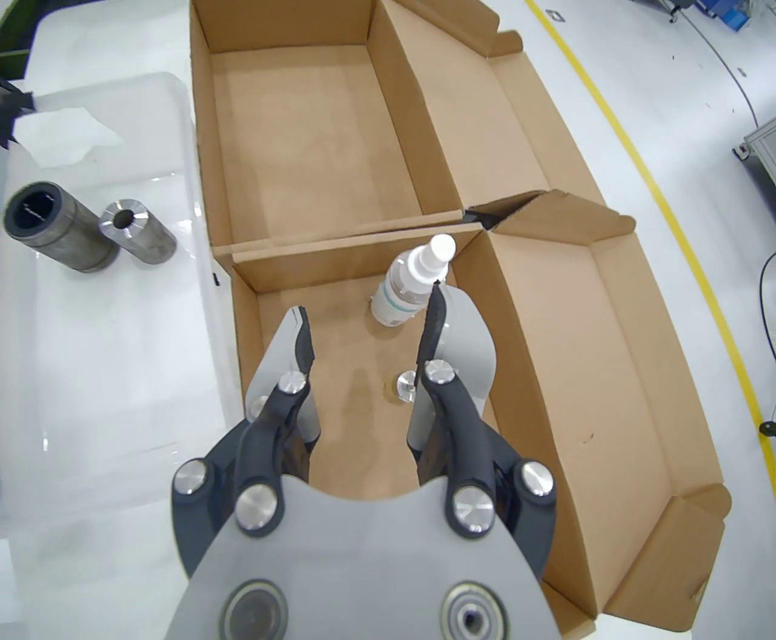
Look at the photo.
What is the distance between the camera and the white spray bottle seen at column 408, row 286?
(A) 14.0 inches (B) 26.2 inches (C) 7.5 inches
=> (C)
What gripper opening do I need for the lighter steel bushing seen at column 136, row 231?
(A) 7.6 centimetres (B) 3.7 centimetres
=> (B)
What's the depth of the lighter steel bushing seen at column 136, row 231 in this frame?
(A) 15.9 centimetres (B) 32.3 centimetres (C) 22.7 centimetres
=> (C)
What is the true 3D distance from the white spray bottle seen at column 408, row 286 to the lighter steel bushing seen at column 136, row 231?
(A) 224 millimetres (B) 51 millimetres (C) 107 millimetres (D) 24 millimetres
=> (A)
